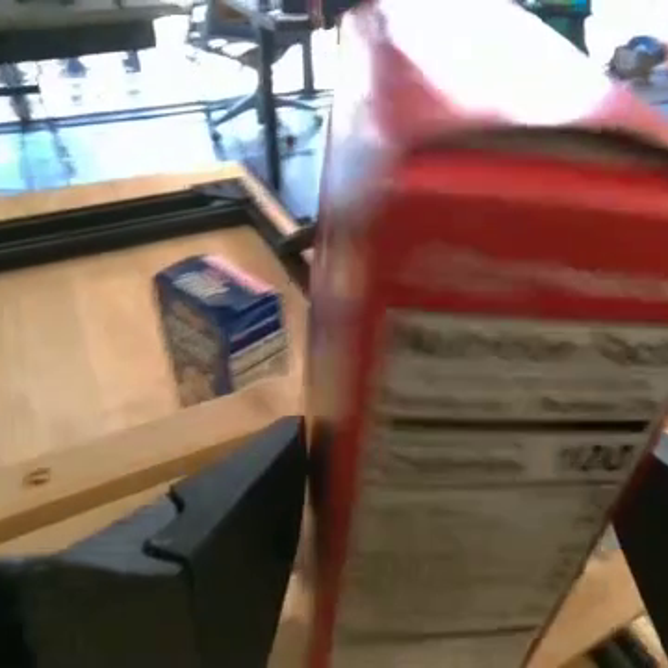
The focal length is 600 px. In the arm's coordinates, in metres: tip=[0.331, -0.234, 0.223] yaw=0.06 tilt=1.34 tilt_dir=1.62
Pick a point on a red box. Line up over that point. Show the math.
Red box: pixel (522, 353)
Spot straight below the gripper: below the image
Error right in the image ≈ -0.001 m
Error up in the image ≈ -0.029 m, after correcting for the viewing angle (in raw pixels, the point is above the landing spot)
Image right, in the arm's axes = (cos(yaw), sin(yaw)) = (cos(0.06), sin(0.06)) = (0.998, 0.060)
Image up, in the arm's axes = (-sin(yaw), cos(yaw)) = (-0.060, 0.998)
Move = error right × image right + error up × image up = -0.001 × (0.998, 0.060) + (-0.029) × (-0.060, 0.998) = (0.001, -0.029) m
Goal = tip + move = (0.331, -0.234) + (0.001, -0.029) = (0.332, -0.263) m
Distance to move = √(0.001² + (-0.029)²) = 0.029 m
Lined up to begin with (within 0.02 m)? 0.029 ≥ 0.02, so no
